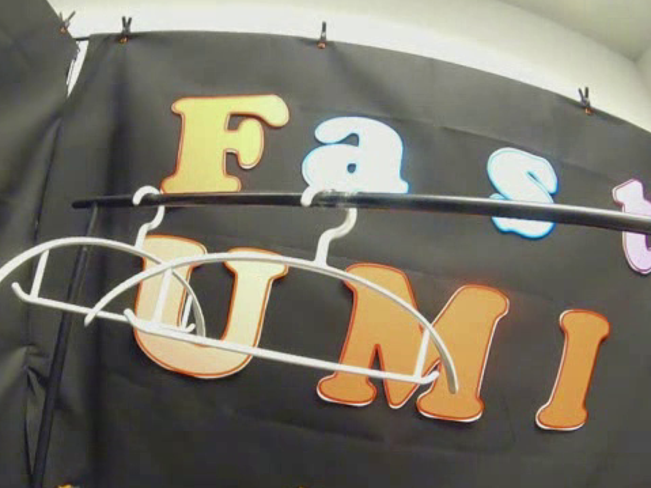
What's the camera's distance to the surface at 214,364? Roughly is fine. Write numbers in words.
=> Eighty centimetres
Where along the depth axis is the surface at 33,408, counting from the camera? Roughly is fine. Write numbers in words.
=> Seventy-three centimetres
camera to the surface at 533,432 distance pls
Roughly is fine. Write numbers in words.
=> Seventy-seven centimetres
